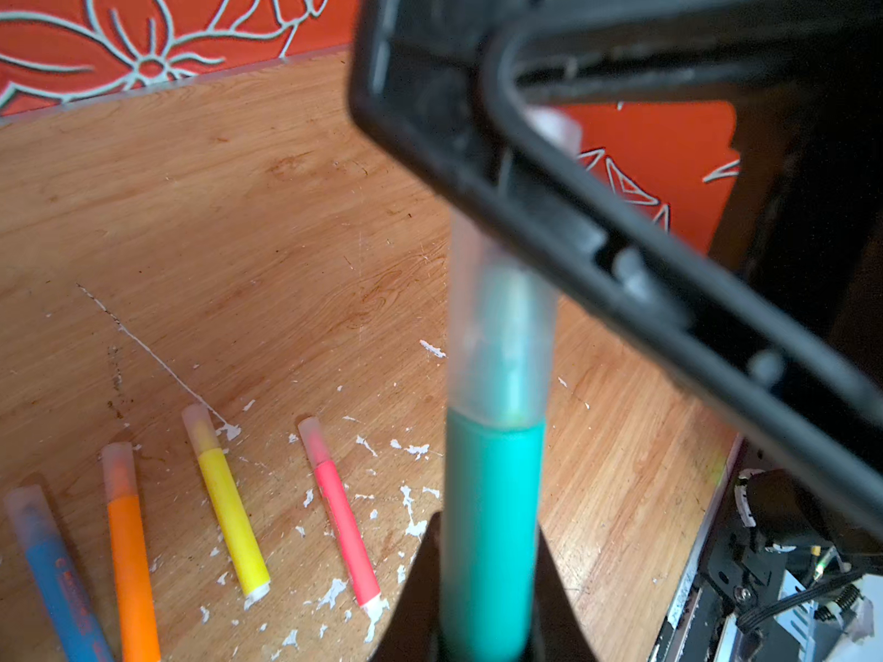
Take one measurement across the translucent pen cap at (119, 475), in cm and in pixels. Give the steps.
True span ≈ 3.4 cm
Edges: (115, 442), (122, 496)
Span in pixels = √((122 - 115)² + (496 - 442)²) = 54 px
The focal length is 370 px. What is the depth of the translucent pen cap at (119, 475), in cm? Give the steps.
Depth = focal length × true span / span in pixels = 370 × 3.4 / 54 = 23.3 cm
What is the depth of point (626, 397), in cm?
40.4
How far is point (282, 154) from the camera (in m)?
0.426
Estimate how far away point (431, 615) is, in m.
0.066
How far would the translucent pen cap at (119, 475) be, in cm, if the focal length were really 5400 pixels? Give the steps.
Depth = focal length × true span / span in pixels = 5400 × 3.4 / 54 = 340.0 cm
